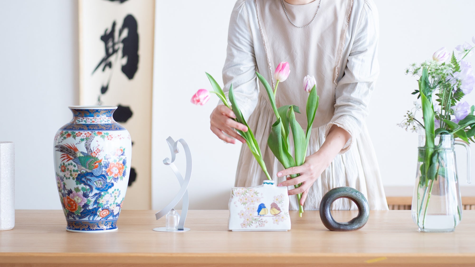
The flat rectangular vase @ <259, 208> lies at roughly 1.84 metres from the camera.
Out of the spot at pixel <280, 50> and the glazed pottery ring, the one further from the camera is the spot at pixel <280, 50>.
The direct distance between the glazed pottery ring @ <347, 195> and the glass pitcher @ <438, 185> works out to 0.24 metres.
Measured from the camera, the metal sculpture stand @ <181, 183> is 1.94 metres away.
As the crow flies, the spot at pixel <301, 175> to the metal sculpture stand @ <181, 183> is 0.35 metres.
Along the camera's viewing axis, the glass pitcher is 1.78 metres out.
Checking the spot at pixel <339, 45> against the spot at pixel <301, 175>, the farther from the camera turns out to be the spot at pixel <339, 45>.
The spot at pixel <237, 60> has a depth from the camera of 2.34 metres.
